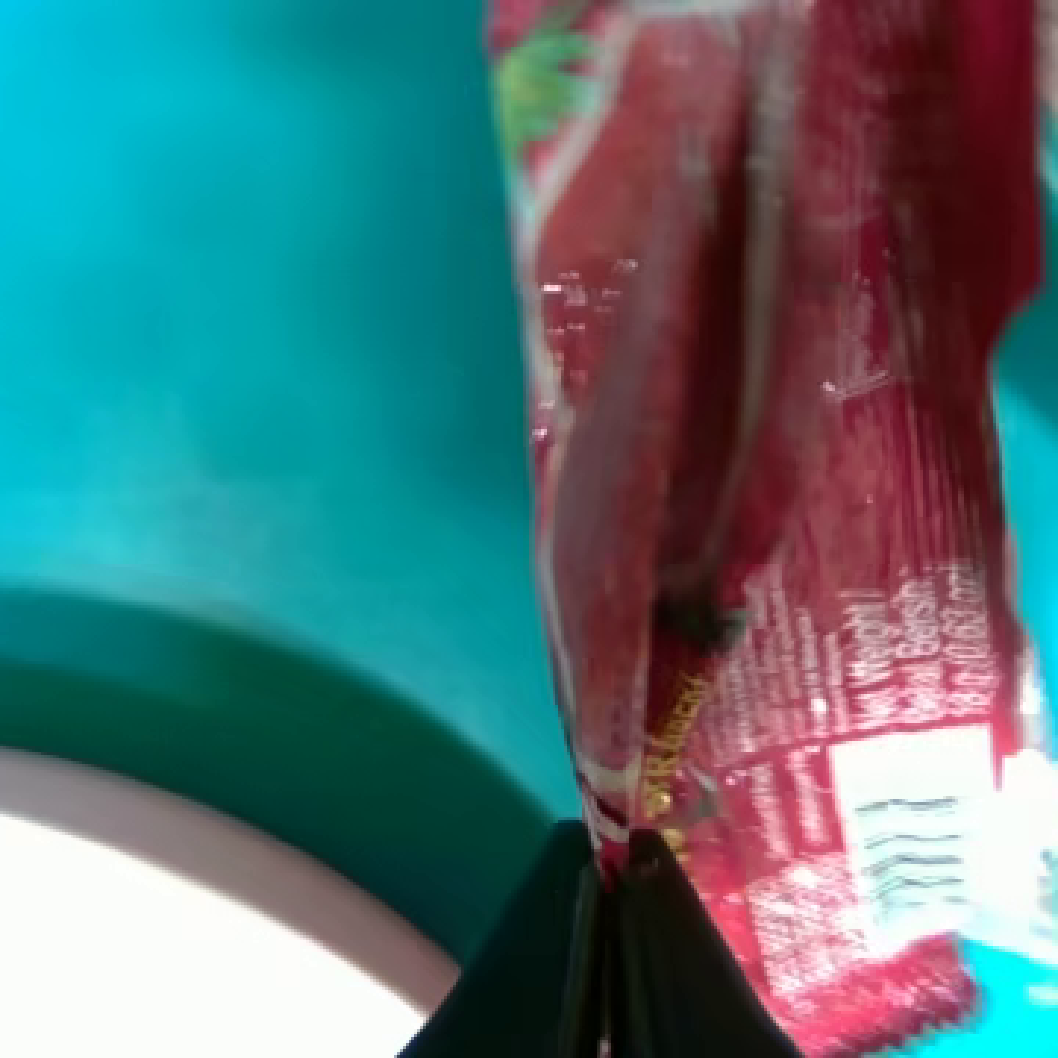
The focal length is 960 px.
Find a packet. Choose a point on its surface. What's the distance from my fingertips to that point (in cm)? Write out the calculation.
Where the fingertips would meet: at (598, 869), depth: about 9.5 cm
Packet: at (771, 148), depth: about 8.8 cm
Ahead = object depth - fingertip depth = 8.8 - 9.5 = -0.7 cm
Right of the fingertips: about 1.6 cm
Down from the fingertips: about -6.9 cm
Total distance = sqrt(ahead^2 + right^2 + down^2) = sqrt((-0.7)^2 + 1.6^2 + (-6.9)^2) = 7.1 cm
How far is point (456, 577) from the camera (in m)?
0.11
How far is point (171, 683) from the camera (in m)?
0.11
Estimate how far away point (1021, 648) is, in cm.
10.8
